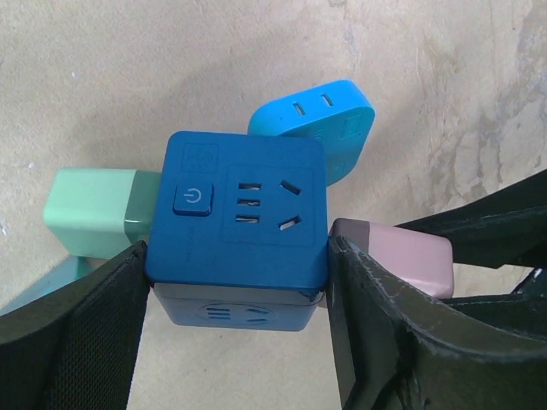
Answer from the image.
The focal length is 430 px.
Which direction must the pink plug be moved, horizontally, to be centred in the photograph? left
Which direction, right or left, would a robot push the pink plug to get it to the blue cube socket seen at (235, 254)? left
